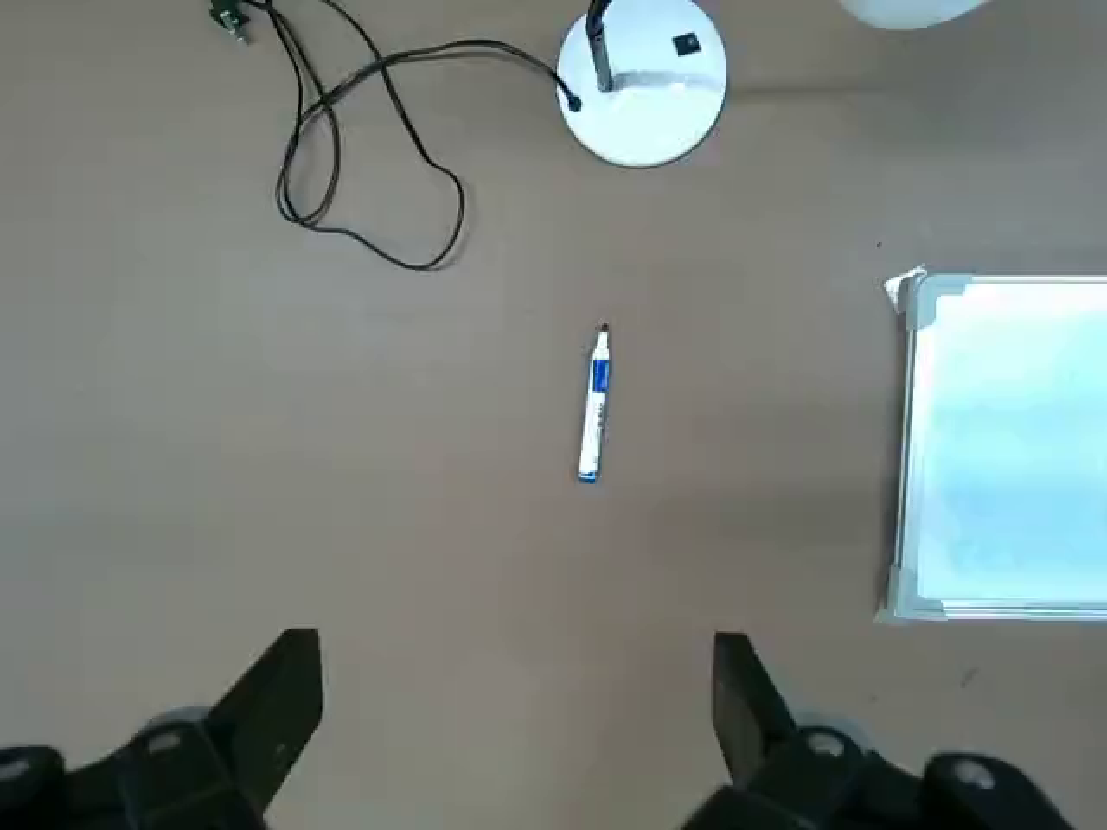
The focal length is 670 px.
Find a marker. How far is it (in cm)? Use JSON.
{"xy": [594, 400], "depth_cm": 57.7}
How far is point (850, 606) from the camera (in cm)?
59.4
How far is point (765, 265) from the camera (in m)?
0.57
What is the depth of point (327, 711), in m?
0.63
